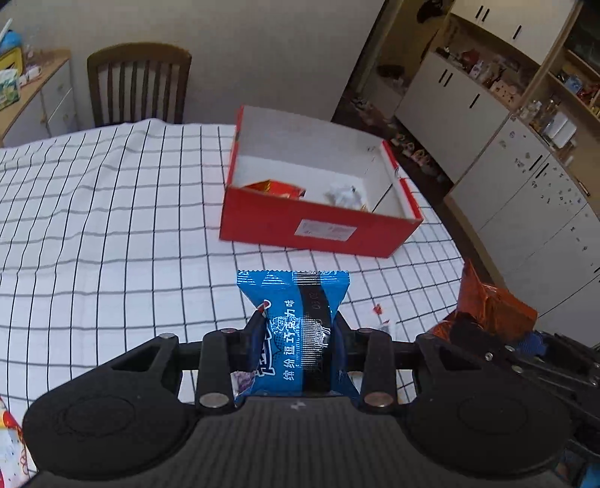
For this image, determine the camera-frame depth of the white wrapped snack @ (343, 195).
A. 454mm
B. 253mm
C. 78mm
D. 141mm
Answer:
A
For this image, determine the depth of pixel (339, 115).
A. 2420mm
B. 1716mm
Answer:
A
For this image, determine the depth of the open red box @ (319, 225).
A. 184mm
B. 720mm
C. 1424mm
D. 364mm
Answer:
D
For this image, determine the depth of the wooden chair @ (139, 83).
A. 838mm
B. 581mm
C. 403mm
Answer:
A
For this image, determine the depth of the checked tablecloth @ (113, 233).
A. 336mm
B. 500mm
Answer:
A
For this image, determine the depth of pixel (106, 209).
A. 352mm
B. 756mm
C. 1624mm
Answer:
A
